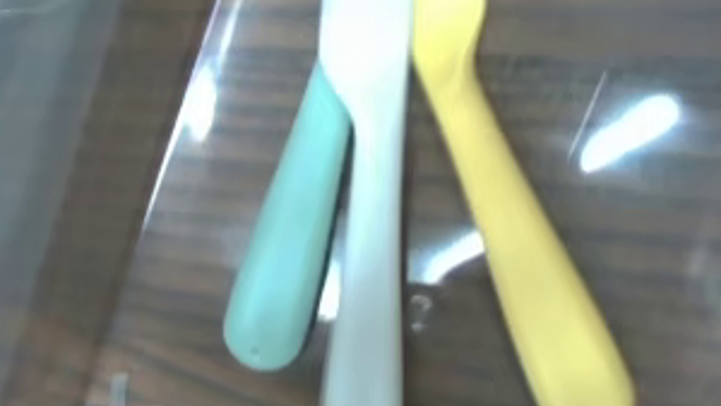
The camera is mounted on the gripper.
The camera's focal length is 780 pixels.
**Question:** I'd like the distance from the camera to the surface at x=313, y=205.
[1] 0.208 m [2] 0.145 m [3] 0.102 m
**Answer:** 1

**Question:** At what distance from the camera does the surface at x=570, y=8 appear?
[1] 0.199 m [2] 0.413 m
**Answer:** 1

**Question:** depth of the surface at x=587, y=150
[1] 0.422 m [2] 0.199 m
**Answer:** 2

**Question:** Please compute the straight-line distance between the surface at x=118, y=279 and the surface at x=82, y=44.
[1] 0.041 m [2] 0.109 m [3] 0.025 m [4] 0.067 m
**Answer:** 4

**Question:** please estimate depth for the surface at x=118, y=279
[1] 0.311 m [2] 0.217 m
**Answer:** 2

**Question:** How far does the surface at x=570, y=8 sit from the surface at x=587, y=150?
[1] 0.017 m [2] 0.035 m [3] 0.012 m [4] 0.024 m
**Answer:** 2

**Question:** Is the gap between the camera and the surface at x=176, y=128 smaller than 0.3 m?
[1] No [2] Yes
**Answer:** 2

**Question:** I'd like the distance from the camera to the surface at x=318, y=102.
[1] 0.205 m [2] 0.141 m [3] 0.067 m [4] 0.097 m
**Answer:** 1

